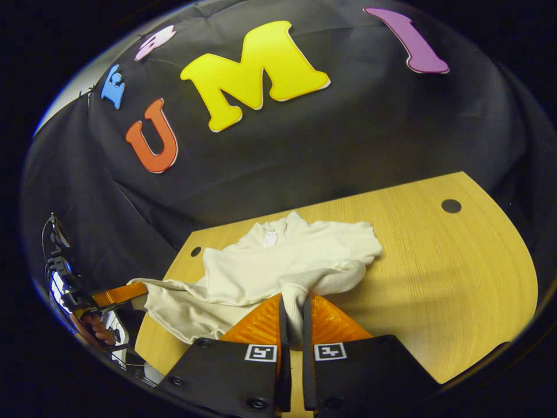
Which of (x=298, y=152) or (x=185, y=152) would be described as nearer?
(x=298, y=152)

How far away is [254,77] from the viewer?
0.360 metres

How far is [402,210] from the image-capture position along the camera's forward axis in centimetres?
39.7

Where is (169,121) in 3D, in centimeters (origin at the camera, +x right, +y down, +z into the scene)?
(-38.6, -34.4, 49.3)

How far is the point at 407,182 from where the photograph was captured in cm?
46.4

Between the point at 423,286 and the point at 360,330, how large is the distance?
10.73 inches

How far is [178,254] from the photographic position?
0.724 metres

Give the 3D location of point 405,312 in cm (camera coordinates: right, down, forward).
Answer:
(20.7, 19.7, 20.9)

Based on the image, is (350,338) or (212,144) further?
(212,144)

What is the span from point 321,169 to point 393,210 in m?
0.237

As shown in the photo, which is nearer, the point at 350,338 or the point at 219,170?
the point at 350,338

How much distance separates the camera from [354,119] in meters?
0.388

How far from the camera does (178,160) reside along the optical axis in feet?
1.951

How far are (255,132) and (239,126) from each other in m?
0.052

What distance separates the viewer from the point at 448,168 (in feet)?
1.258

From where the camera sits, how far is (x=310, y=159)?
0.495 metres

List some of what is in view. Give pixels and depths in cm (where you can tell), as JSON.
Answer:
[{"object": "garment", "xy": [282, 255], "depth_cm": 45.3}, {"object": "stretched sleeve", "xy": [177, 307]}, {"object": "ribbed cuff", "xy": [293, 293], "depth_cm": 12.5}]

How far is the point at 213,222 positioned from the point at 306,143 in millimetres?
546
